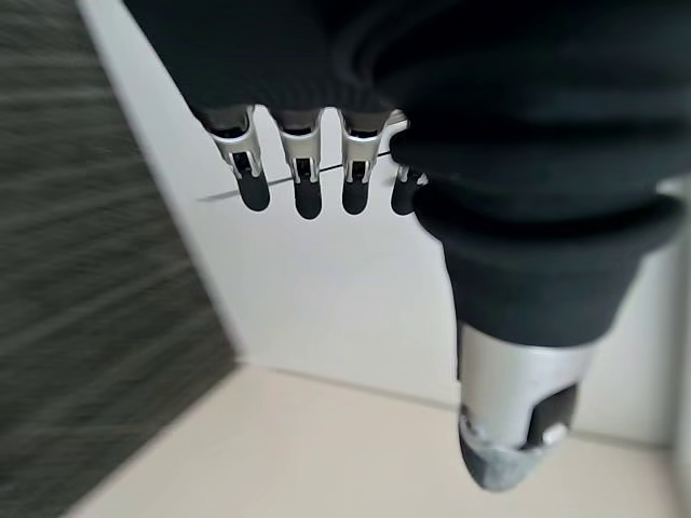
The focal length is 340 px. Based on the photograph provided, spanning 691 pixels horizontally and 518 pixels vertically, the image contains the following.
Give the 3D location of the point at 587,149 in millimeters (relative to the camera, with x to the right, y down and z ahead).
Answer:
(37, -20, 52)

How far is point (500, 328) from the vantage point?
0.088m

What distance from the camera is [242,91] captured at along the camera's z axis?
0.100m

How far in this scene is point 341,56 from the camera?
75mm

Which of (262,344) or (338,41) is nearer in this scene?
(338,41)

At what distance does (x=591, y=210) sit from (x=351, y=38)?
0.056 meters

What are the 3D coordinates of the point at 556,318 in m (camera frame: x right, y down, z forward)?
(0.049, 0.009, 0.080)

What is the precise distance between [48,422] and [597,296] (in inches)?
28.77

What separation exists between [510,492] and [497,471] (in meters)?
0.371

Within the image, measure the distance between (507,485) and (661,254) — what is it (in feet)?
1.194

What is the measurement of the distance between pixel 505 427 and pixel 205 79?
0.134 m

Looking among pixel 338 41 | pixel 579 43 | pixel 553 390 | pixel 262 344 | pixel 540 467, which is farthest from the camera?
pixel 262 344

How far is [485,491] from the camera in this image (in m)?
0.408

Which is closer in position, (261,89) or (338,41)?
(338,41)

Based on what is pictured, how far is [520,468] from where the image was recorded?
0.107 m

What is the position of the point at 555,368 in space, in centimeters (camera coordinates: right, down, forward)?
(5.3, 2.3, 8.7)

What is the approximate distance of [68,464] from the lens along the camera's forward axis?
0.551m

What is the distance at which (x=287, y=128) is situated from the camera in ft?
0.528

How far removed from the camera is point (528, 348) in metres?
0.087

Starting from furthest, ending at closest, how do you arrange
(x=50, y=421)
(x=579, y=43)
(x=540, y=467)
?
1. (x=50, y=421)
2. (x=540, y=467)
3. (x=579, y=43)

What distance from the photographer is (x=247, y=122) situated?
0.135 meters

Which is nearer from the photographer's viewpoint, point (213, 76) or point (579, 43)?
point (579, 43)

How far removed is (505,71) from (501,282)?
0.045 metres
